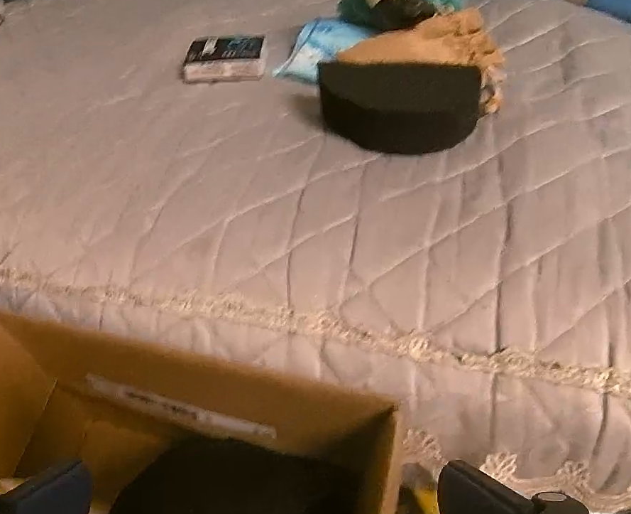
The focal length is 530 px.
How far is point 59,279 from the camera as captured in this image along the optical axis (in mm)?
327

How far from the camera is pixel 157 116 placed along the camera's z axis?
1.381ft

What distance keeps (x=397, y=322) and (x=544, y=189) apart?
0.467 feet

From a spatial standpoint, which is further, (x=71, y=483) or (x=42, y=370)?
(x=42, y=370)

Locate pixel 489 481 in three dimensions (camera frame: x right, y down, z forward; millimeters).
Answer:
(43, 53, 116)

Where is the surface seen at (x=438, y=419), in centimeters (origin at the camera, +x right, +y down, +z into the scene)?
(7.0, 8.9, 28.3)

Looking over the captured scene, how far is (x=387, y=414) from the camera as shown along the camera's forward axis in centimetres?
21.7

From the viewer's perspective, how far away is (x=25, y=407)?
0.303 meters

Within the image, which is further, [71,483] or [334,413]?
[334,413]

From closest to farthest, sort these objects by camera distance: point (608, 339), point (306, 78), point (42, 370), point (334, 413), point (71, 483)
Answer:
point (71, 483) → point (334, 413) → point (608, 339) → point (42, 370) → point (306, 78)

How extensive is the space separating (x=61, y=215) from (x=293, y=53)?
0.252m

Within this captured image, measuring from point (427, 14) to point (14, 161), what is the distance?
0.363 m

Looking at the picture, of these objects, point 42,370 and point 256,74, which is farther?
point 256,74

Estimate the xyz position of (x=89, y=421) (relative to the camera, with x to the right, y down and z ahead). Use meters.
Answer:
(-0.155, 0.110, 0.328)

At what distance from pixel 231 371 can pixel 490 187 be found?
0.210m

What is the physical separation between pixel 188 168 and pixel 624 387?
0.317 meters

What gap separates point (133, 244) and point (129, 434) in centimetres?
12.6

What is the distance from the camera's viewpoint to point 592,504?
26.9 cm

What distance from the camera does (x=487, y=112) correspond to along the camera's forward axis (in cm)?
39.4

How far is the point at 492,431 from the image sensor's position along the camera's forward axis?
275 millimetres

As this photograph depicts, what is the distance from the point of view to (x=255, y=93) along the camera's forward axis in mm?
437

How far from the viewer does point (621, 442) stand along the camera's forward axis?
252 millimetres

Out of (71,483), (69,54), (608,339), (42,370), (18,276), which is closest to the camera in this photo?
(71,483)
